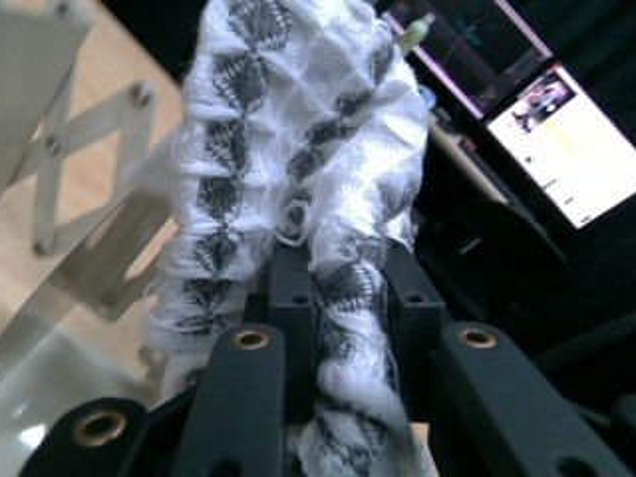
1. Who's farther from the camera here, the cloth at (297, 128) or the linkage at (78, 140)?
That's the linkage.
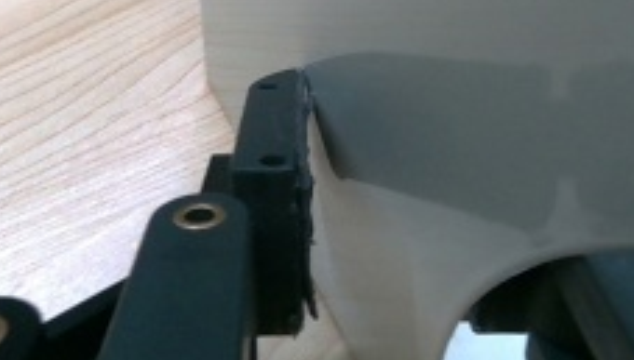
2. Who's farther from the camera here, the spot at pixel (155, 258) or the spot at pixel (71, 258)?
That's the spot at pixel (71, 258).
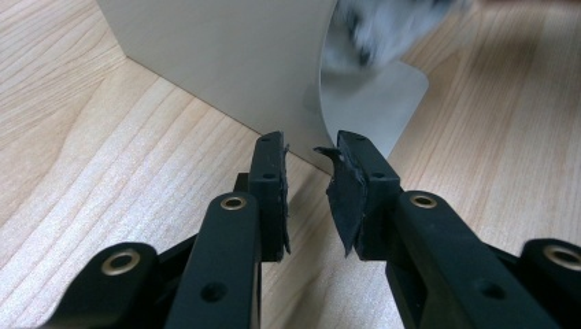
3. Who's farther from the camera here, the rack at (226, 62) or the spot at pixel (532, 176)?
That's the spot at pixel (532, 176).
